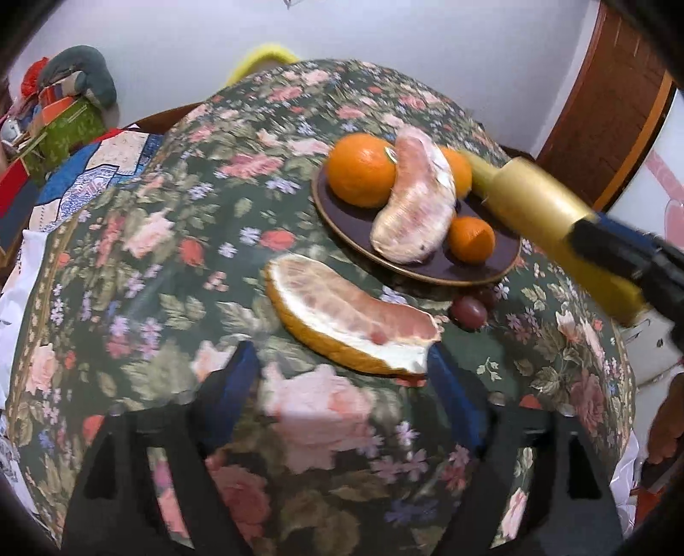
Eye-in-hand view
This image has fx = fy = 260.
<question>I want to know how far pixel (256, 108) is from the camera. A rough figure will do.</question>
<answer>It's 372 mm away.</answer>
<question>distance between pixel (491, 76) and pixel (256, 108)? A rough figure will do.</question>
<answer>I get 1664 mm.</answer>
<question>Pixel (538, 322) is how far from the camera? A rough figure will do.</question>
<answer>Its depth is about 165 mm.</answer>
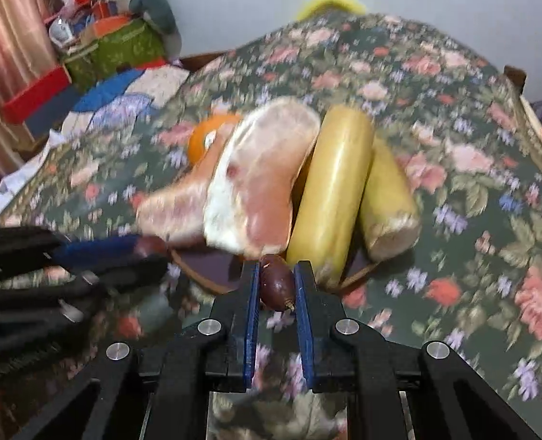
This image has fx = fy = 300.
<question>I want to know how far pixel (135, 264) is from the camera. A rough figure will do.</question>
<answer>It's 141 mm away.</answer>
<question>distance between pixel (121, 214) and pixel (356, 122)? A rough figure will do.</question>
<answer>I get 216 mm.</answer>
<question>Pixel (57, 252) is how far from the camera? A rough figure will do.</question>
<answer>Its depth is about 132 mm.</answer>
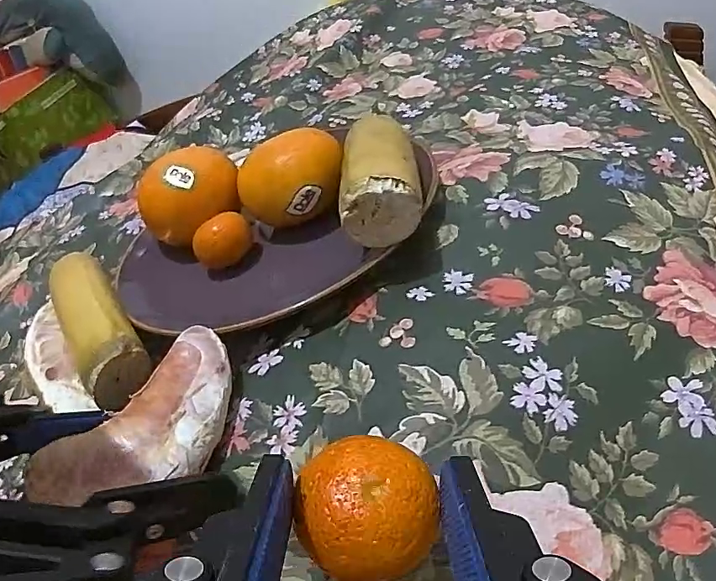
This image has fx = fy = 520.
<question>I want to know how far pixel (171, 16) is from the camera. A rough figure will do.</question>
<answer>It's 1426 mm away.</answer>
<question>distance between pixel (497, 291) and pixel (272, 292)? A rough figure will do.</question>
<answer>I get 109 mm.</answer>
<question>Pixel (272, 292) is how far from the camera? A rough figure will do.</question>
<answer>Its depth is about 258 mm.</answer>
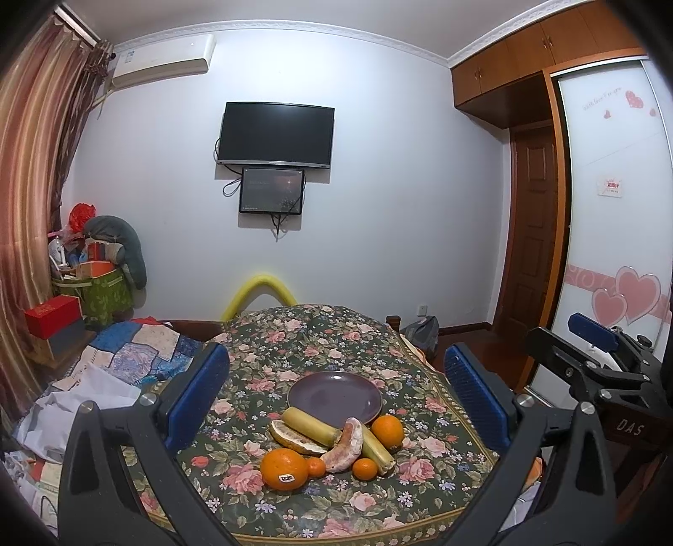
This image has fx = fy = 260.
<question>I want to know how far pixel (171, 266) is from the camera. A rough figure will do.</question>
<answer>It's 1493 mm away.</answer>
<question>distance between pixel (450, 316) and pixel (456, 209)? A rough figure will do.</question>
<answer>I get 949 mm.</answer>
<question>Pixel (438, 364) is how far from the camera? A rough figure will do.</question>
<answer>Its depth is about 1708 mm.</answer>
